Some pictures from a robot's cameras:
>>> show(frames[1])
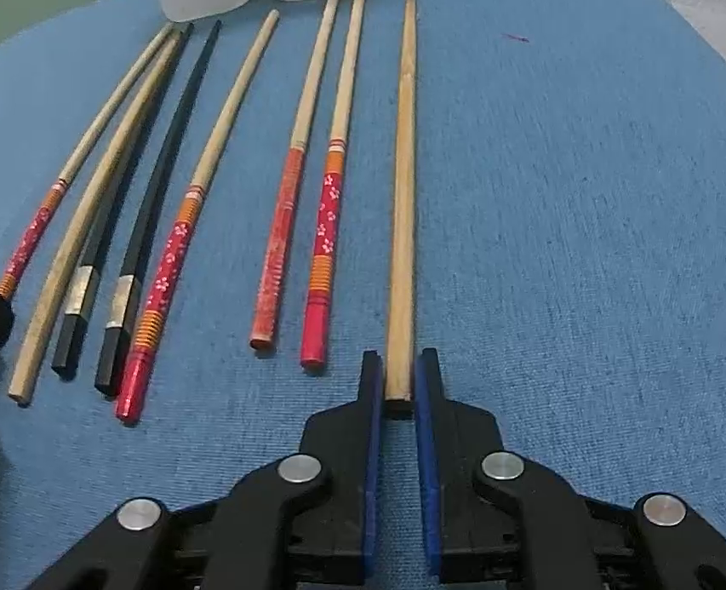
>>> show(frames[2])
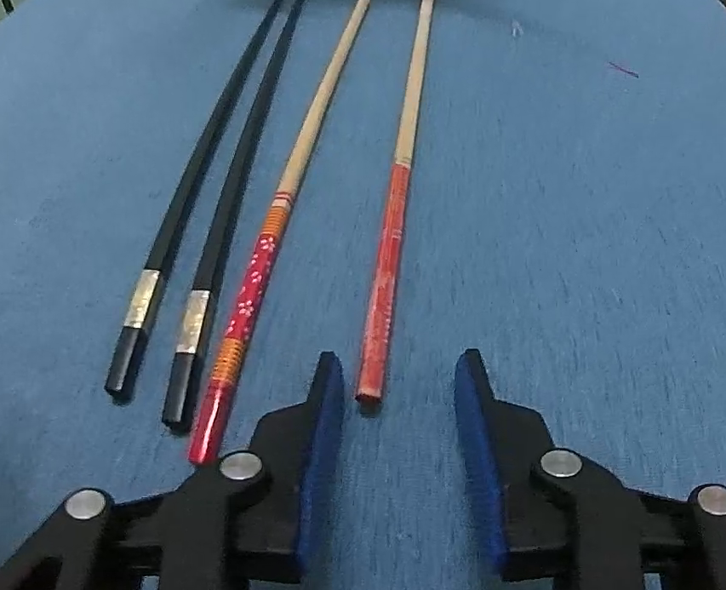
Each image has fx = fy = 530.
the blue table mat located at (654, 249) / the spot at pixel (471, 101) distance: 92 mm
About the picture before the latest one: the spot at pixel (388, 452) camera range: 119 mm
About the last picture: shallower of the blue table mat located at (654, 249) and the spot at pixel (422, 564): the spot at pixel (422, 564)
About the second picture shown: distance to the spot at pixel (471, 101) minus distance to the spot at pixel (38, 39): -103 mm
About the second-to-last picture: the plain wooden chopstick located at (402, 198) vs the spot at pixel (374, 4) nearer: the plain wooden chopstick located at (402, 198)
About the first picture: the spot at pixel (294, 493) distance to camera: 74 mm
